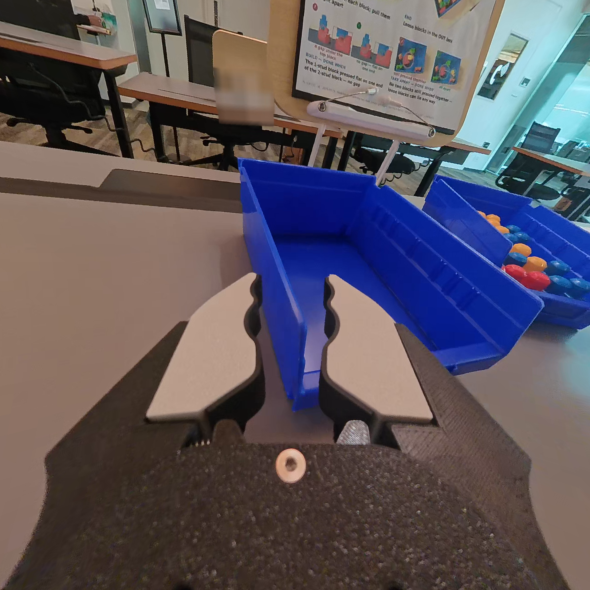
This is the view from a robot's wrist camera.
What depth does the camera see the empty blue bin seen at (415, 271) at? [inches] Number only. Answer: 12.2
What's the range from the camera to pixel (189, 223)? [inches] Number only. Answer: 14.6
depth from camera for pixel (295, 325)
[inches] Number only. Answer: 5.6
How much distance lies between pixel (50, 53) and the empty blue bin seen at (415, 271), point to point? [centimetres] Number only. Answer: 174.2
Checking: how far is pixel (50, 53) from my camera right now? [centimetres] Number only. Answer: 106.5
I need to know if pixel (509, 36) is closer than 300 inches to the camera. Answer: yes
